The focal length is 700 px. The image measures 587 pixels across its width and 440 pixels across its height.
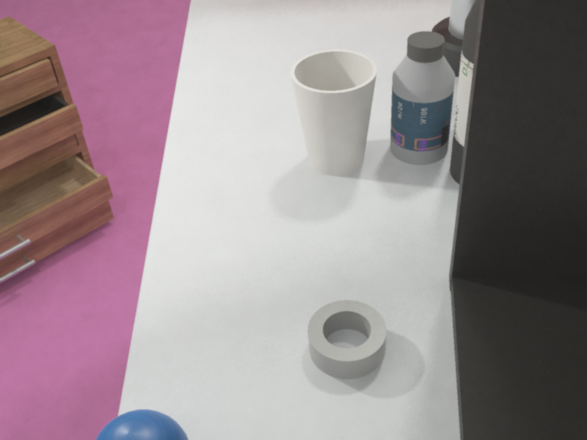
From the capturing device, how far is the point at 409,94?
22.88 inches

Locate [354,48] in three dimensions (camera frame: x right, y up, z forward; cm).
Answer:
(6.8, 19.4, 79.4)

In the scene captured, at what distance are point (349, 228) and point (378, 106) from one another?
0.183 metres

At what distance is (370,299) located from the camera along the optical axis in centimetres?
50.8

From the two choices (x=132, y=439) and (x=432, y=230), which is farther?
(x=432, y=230)

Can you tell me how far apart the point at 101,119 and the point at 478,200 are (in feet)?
5.582

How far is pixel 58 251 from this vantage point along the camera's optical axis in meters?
1.585

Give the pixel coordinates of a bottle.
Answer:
(422, 101)

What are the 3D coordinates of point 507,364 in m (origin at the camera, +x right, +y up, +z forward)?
(0.134, -0.091, 0.441)

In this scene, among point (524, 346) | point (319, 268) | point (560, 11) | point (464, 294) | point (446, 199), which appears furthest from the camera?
point (446, 199)

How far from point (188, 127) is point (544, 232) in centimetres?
36.9

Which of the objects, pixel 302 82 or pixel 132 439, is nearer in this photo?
pixel 132 439

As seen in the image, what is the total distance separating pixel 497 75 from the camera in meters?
0.392

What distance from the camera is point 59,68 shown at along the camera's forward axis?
1.464 meters

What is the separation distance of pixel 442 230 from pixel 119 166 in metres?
1.388

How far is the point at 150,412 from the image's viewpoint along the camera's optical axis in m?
0.390

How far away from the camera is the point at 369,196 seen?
596 millimetres

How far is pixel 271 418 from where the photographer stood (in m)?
0.439
